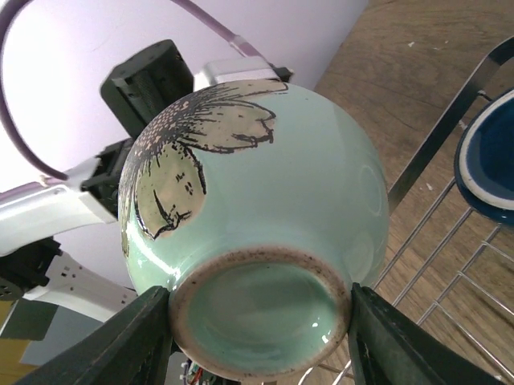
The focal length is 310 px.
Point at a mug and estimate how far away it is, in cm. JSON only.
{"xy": [254, 212], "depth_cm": 8.6}
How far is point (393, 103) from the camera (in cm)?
42.2
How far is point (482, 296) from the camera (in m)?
0.244
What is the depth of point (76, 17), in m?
0.579
